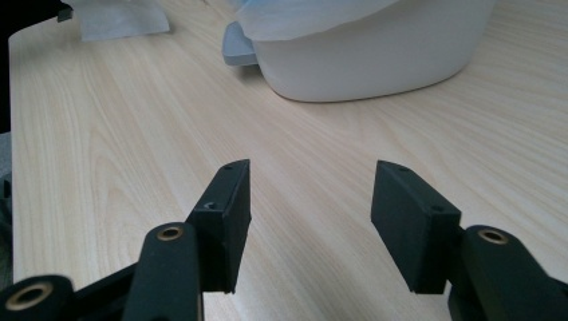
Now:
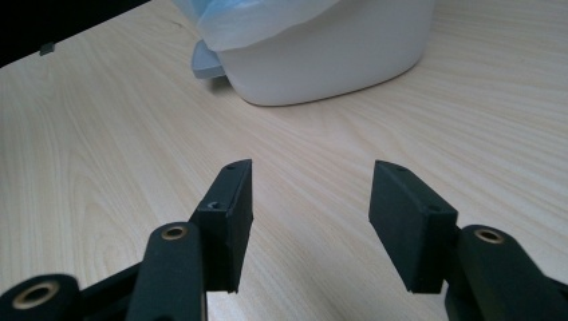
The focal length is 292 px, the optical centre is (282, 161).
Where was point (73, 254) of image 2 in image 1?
[96, 241]
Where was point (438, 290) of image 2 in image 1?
on the gripper
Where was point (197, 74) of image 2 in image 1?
[228, 60]
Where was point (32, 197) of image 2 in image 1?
[53, 175]
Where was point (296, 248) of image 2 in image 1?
[330, 259]
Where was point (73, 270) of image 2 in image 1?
[95, 259]
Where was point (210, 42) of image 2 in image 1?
[250, 30]
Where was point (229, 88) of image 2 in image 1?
[260, 78]
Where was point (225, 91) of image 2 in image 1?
[256, 81]
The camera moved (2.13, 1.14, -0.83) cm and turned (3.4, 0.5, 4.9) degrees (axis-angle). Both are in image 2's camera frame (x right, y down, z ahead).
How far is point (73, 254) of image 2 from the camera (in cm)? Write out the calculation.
Same point in image 1: (96, 241)
Lens distortion: small
With the camera's turn undone = (96, 241) rotated by (-3.4, -0.5, -4.9) degrees = (97, 277)
Disparity in x = 97 - 73 = 24 px
Pixels from centre = 97 - 282 = -185 px
Depth = (focal length · move right - pixels from centre · move ahead) / disparity = (292 · 2.13 - (-185) · (-0.83)) / 24 = (621.96 - 153.55) / 24 = 468.41 / 24 = 19.5 cm
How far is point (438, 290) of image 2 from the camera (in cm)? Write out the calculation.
Same point in image 1: it moves with the camera, so can't triangulate
Depth ≈ 7.5 cm
